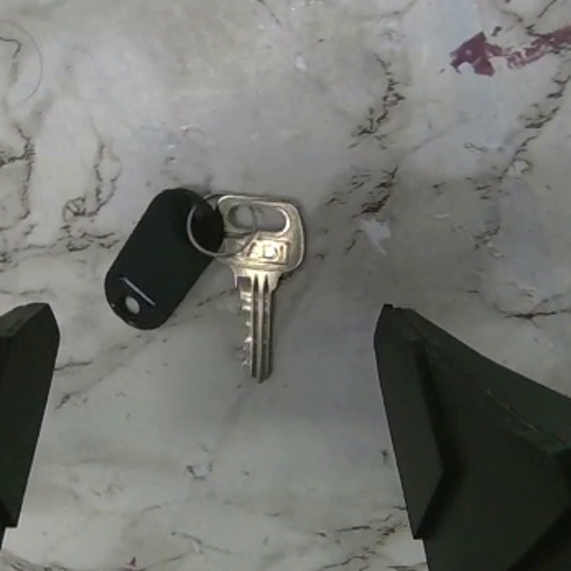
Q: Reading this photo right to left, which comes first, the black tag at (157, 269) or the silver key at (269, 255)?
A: the silver key
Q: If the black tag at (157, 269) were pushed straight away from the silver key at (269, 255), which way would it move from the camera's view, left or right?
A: left
